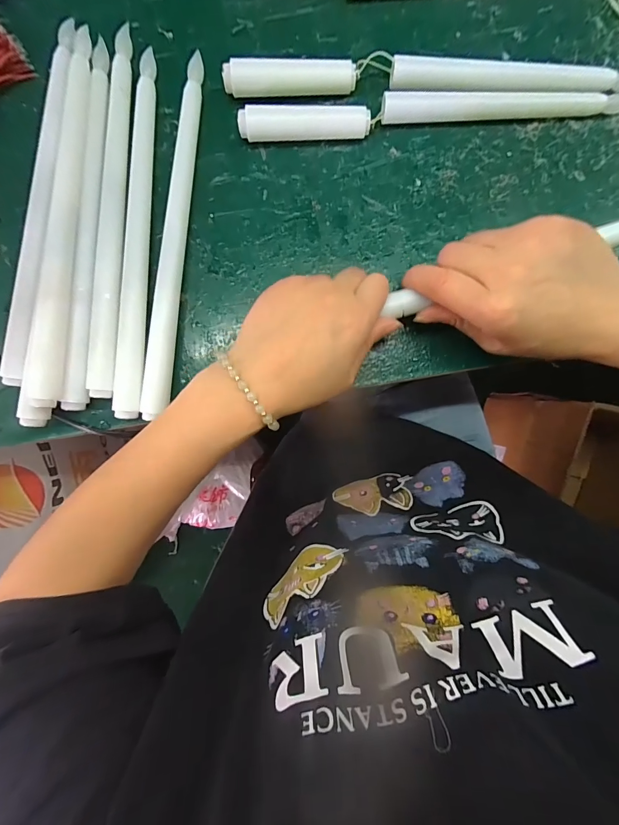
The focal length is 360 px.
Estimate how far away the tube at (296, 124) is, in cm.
24.7
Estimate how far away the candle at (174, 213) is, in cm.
25.5
